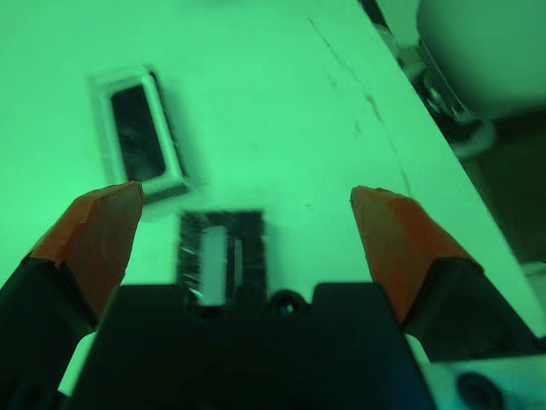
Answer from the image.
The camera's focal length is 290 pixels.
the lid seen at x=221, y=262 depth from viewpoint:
163 mm
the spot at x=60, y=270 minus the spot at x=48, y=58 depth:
-173 mm
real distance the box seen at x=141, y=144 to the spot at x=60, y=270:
143 mm
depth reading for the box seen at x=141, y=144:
194 mm
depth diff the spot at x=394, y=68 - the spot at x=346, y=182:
43 mm
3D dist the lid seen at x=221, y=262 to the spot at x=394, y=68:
221 mm
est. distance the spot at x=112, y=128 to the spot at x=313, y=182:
146 mm
